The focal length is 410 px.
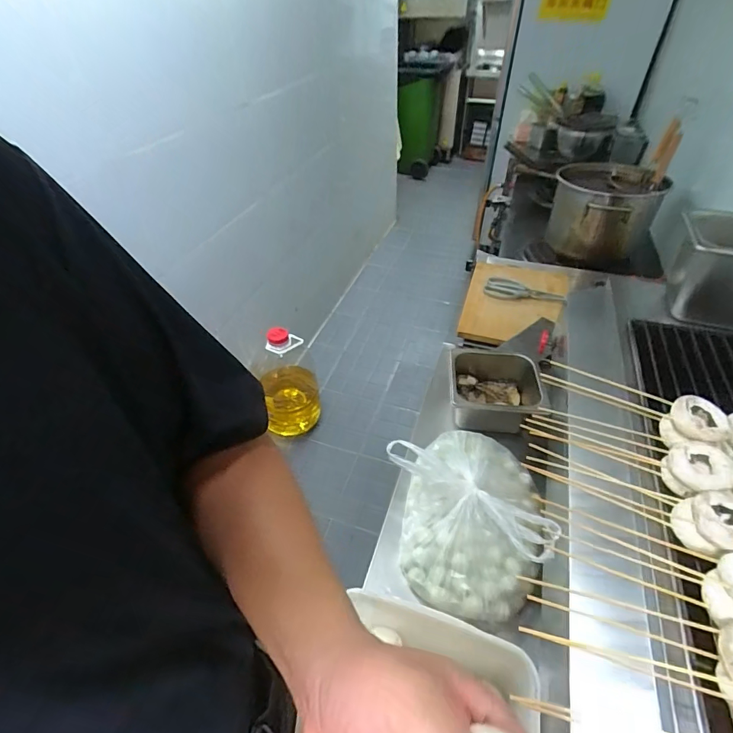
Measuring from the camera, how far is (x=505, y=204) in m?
1.765

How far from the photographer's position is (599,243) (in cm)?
121.3

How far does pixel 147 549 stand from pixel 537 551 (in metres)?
0.435

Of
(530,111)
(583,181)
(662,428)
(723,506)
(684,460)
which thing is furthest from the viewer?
(530,111)

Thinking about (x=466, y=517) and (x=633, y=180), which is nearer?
(x=466, y=517)

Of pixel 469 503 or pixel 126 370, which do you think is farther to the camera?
pixel 469 503

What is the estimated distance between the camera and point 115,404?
29.6 centimetres

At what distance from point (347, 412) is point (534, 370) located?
44.87 inches

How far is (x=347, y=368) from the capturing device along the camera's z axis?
2.032 metres

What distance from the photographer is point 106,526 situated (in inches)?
11.23

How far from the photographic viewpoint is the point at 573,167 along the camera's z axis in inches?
49.31

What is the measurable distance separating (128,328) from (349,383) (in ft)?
5.511

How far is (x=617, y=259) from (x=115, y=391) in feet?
4.624

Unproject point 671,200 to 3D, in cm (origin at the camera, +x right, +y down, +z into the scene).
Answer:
(94.2, -51.3, 126.9)

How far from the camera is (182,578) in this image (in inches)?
11.34

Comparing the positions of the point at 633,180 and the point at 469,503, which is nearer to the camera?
the point at 469,503

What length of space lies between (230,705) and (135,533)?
0.131 m

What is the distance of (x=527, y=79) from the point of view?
180.6cm

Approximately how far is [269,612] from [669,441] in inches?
18.09

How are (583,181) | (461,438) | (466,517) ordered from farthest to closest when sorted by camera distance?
1. (583,181)
2. (461,438)
3. (466,517)

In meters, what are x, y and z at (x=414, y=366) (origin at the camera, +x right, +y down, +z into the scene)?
(0.232, -0.001, 2.004)

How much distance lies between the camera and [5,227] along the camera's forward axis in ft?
0.767

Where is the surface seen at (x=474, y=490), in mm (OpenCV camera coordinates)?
(157, 181, 599)
